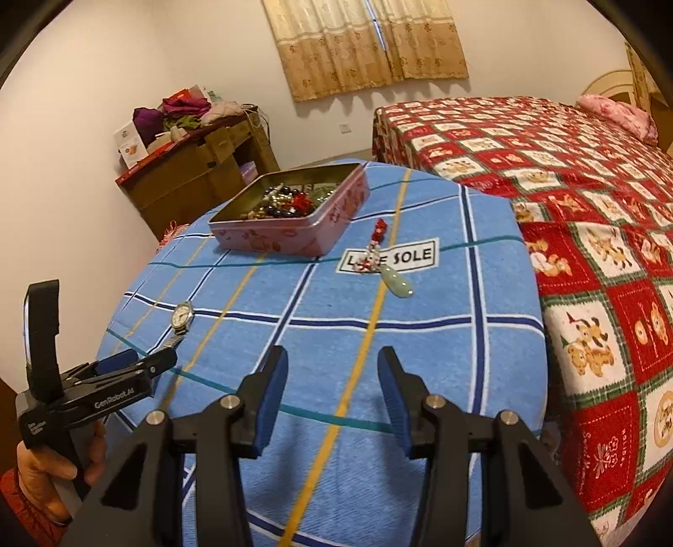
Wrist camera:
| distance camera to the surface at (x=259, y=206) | 34.4 cm |
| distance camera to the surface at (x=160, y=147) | 100.6 cm |
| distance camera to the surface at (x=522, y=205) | 22.7 cm |
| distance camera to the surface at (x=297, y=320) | 22.1 cm |
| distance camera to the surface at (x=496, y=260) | 17.6 cm |
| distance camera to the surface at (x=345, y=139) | 201.9 cm |
